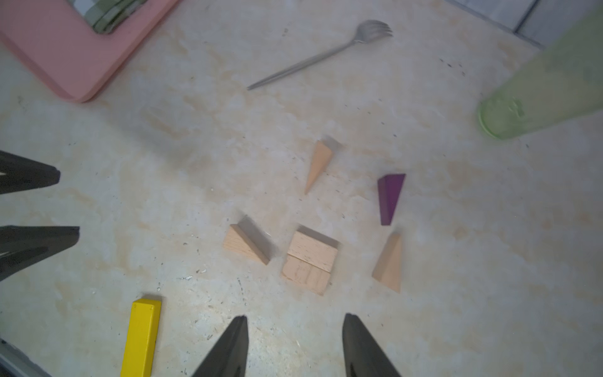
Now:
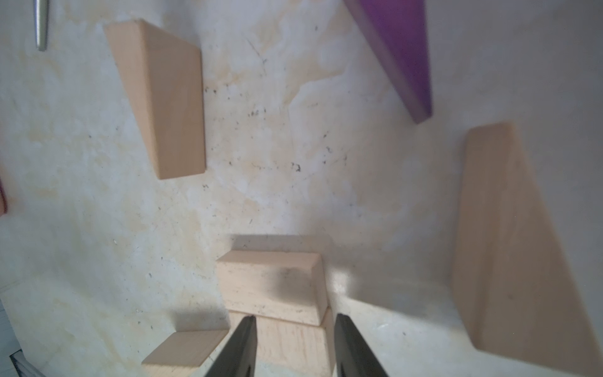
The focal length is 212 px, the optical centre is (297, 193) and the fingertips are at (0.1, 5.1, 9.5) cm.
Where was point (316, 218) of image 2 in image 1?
[341, 236]
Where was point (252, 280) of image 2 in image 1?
[310, 245]
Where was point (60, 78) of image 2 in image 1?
[248, 107]
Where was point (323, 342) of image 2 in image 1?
[327, 279]
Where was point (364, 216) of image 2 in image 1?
[357, 243]
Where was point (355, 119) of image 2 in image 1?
[367, 214]
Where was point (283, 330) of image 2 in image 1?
[313, 270]
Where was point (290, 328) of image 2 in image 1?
[316, 270]
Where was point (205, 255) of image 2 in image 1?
[279, 226]
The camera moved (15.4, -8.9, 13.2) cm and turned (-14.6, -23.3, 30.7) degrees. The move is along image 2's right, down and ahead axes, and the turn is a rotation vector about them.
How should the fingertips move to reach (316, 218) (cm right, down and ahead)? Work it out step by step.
In image 1: (341, 236)
Lens distortion: small
Corrected for the turn = (341, 236) rotated by (14.6, 23.3, -30.7) degrees = (446, 126)
Shift in x = 446 - 316 = 130 px
Pixels from centre = 446 - 297 = 149 px
Depth = (focal length · move right - pixels from centre · move ahead) / shift = (212 · 15.4 - 149 · 13.2) / 130 = (3264.8 - 1966.8) / 130 = 1298 / 130 = 10.0 cm
Right of the camera = (x - centre x) · depth / focal length = (316 - 297) · 10.0 / 212 = 0.9 cm
Down from the camera = (y - centre y) · depth / focal length = (218 - 193) · 10.0 / 212 = 1.2 cm
Offset = (right, down, depth) - fingertips = (0.9, 1.2, 10.0) - (0.1, 5.1, 9.5) = (0.8, -3.9, 0.5) cm
Between the fingers? no
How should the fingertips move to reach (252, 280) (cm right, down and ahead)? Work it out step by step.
In image 1: (310, 245)
Lens distortion: small
Corrected for the turn = (310, 245) rotated by (14.6, 23.3, -30.7) degrees = (413, 155)
Shift in x = 413 - 252 = 161 px
Pixels from centre = 413 - 297 = 116 px
Depth = (focal length · move right - pixels from centre · move ahead) / shift = (212 · 15.4 - 116 · 13.2) / 161 = (3264.8 - 1531.2) / 161 = 1733.6 / 161 = 10.8 cm
Right of the camera ≈ -2.3 cm
Down from the camera ≈ 4.1 cm
Offset = (right, down, depth) - fingertips = (-2.3, 4.1, 10.8) - (0.1, 5.1, 9.5) = (-2.4, -1.0, 1.3) cm
Between the fingers? maybe
